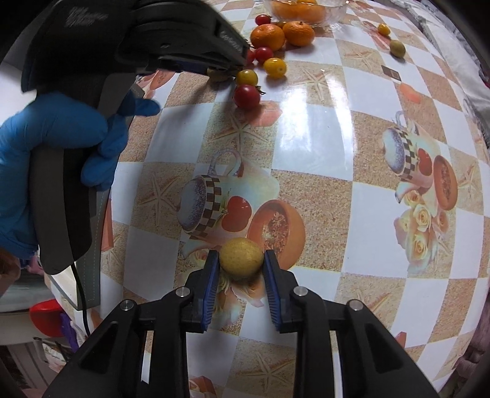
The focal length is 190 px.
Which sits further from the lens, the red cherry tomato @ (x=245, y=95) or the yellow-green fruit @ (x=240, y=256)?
the red cherry tomato
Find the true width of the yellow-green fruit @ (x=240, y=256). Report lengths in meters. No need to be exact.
approximately 0.03 m
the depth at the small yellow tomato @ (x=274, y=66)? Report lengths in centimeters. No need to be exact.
approximately 13 cm
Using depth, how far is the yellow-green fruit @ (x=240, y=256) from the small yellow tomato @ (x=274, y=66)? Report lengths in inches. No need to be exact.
approximately 6 in
